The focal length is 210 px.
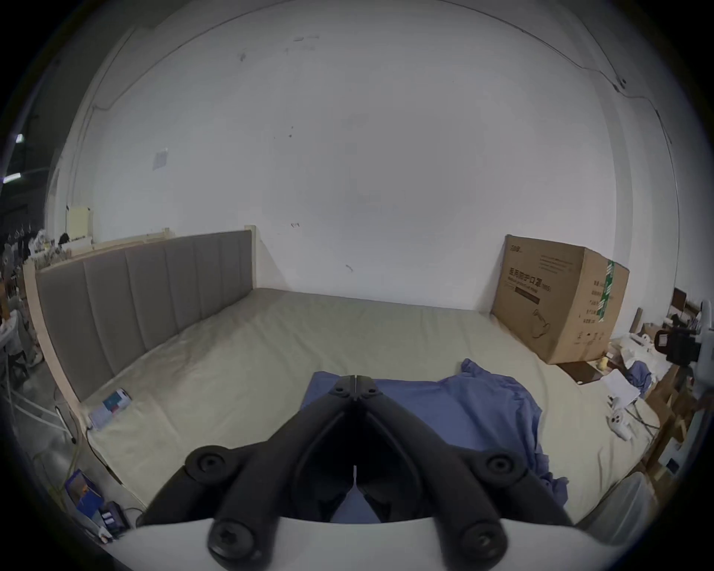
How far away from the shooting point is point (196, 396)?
37.4 centimetres

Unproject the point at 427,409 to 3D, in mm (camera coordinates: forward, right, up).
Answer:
(443, 171, -299)

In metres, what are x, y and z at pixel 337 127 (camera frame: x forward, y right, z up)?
(0.974, -0.114, 0.901)

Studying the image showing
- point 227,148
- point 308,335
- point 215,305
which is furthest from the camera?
point 227,148

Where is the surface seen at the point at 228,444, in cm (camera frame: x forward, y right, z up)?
(28.5, -25.0, -30.8)

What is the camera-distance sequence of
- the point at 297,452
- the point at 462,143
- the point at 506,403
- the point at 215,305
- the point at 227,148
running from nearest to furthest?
1. the point at 297,452
2. the point at 506,403
3. the point at 215,305
4. the point at 462,143
5. the point at 227,148

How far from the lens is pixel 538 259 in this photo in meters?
0.769

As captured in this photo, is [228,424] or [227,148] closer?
[228,424]

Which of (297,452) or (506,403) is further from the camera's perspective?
(506,403)

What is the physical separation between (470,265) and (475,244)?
0.125 metres

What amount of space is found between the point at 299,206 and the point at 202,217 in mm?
750

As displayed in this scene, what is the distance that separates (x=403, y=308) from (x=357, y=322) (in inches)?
12.82

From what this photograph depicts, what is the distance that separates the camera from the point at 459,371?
598 mm

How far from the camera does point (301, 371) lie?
21.74 inches

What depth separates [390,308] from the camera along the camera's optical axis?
1.103 meters

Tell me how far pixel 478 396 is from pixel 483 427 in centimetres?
11.3

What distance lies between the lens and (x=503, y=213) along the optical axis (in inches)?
40.42

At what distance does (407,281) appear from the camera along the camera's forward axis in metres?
1.189

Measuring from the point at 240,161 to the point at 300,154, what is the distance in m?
0.415

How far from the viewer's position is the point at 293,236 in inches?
45.94

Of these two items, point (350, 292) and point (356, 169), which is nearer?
point (356, 169)

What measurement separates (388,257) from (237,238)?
826 millimetres

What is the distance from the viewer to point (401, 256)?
115.3 centimetres
